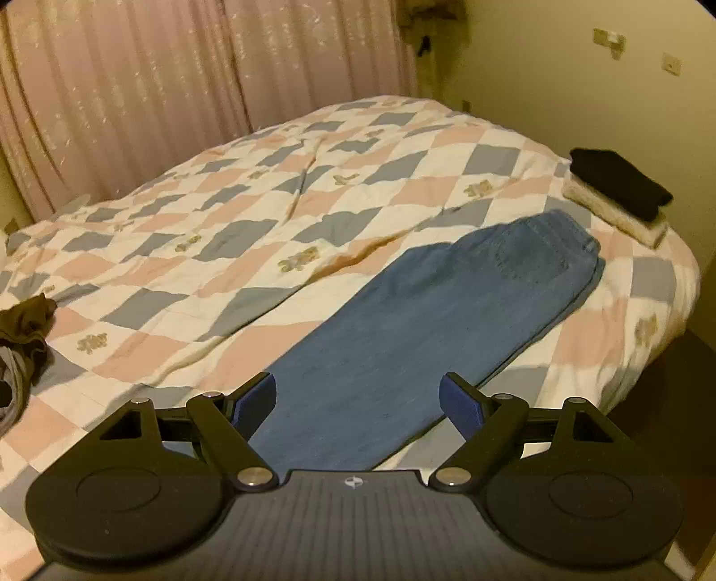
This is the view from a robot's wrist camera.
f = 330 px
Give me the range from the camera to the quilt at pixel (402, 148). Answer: 35.5in
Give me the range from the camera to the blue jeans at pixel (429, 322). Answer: 18.4in
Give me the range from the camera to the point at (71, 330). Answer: 20.7in
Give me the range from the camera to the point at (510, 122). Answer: 63.6in
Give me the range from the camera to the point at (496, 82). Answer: 60.0in
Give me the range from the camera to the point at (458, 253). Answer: 21.1in
